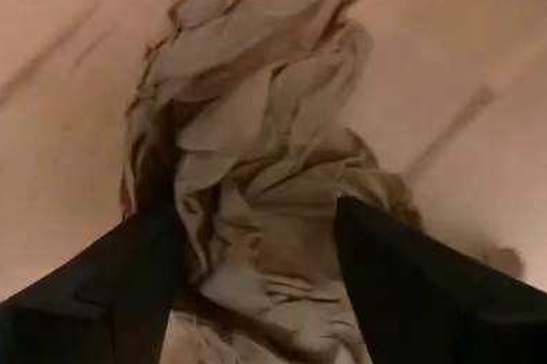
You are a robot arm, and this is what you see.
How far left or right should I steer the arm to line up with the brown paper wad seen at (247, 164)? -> 0.4 centimetres to the left
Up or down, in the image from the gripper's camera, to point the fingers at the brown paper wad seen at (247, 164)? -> up
